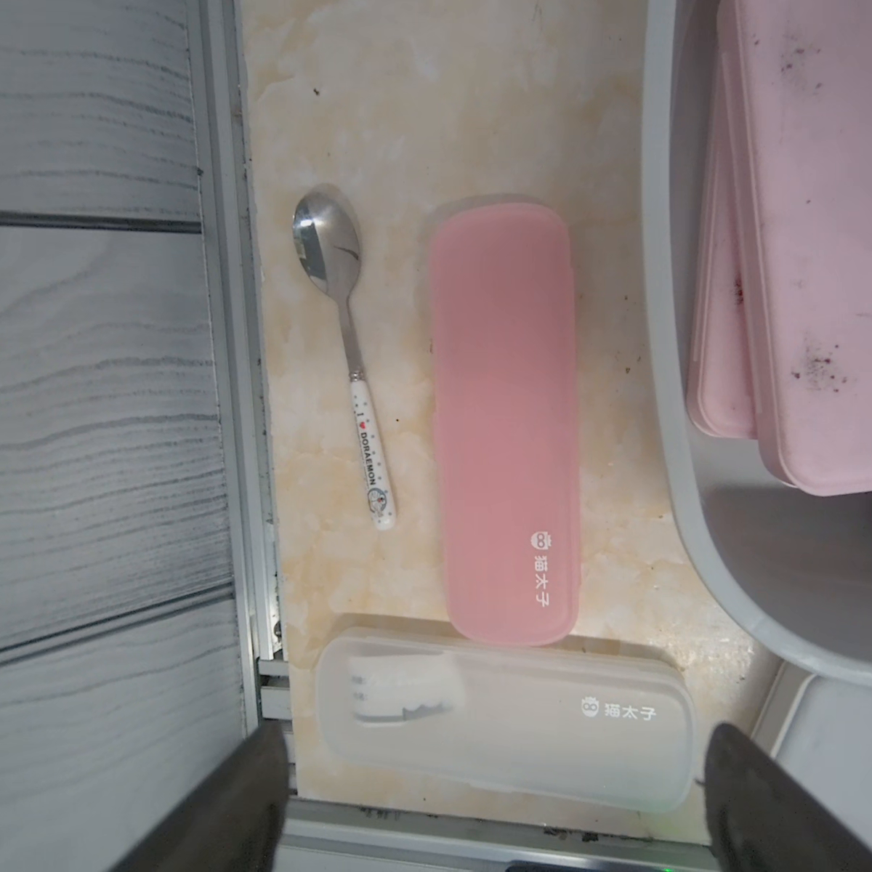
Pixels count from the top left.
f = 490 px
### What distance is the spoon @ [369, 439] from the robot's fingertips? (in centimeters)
20.1 cm.

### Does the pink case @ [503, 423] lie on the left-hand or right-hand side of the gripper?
Right, that's it.

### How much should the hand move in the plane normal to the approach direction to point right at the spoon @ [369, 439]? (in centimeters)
It's 6.1 cm to the left and 3.1 cm down in the gripper's frame.

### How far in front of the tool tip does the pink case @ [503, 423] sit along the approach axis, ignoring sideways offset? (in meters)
The pink case @ [503, 423] is 0.170 m ahead.

